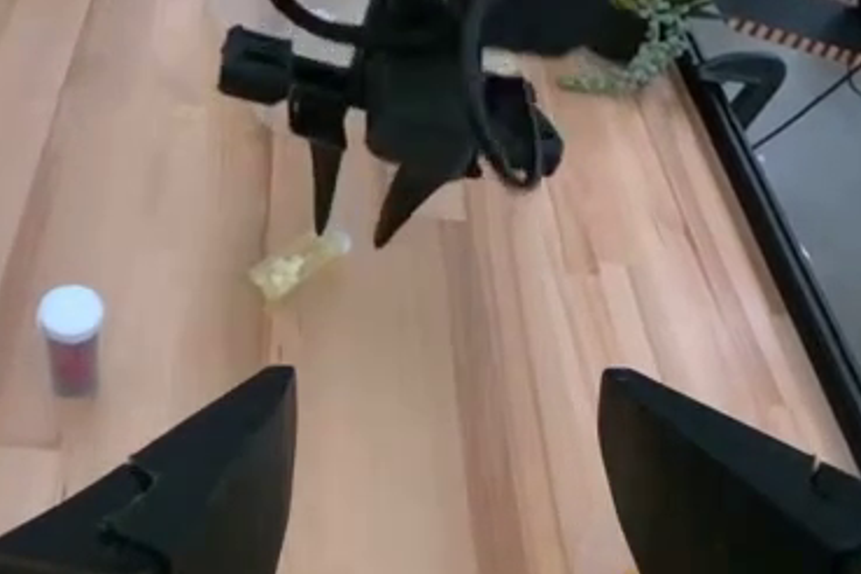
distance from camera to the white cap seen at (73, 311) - 32.8 cm.
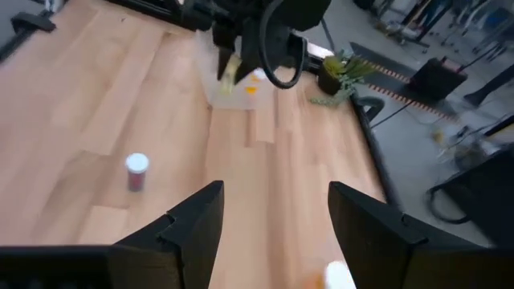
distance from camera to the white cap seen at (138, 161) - 32.6 cm.
